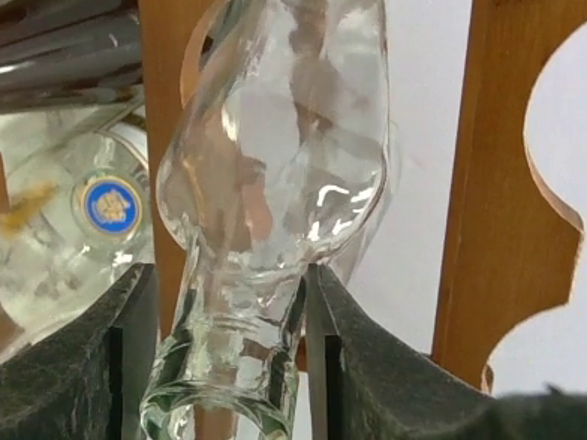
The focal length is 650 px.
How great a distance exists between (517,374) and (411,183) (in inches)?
7.15

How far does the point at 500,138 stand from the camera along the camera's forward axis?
199mm

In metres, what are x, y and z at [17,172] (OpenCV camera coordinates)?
(-0.134, -0.023, 0.307)

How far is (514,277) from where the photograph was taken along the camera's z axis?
215 millimetres

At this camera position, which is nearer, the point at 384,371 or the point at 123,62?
the point at 384,371

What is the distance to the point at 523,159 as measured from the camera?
7.86 inches

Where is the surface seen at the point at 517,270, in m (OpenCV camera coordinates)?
(0.072, 0.016, 0.214)

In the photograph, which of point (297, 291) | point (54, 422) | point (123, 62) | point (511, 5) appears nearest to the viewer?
point (54, 422)

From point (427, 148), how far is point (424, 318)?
145 millimetres

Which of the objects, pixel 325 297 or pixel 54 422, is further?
pixel 325 297

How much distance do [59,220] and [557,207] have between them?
20.6 centimetres

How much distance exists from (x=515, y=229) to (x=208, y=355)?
0.12 metres

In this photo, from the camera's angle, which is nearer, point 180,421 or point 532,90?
point 180,421

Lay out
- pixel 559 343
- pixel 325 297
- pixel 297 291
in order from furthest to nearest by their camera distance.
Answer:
1. pixel 559 343
2. pixel 297 291
3. pixel 325 297

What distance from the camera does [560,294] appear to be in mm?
213

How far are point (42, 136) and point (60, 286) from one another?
95 mm

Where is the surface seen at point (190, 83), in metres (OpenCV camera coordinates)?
(-0.035, -0.047, 0.220)

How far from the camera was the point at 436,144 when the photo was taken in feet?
1.85

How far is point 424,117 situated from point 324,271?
45.2cm

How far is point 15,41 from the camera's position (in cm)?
24.8

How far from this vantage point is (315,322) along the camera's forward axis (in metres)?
0.11

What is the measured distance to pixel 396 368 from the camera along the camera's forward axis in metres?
0.09

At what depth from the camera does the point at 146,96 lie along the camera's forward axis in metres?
0.22
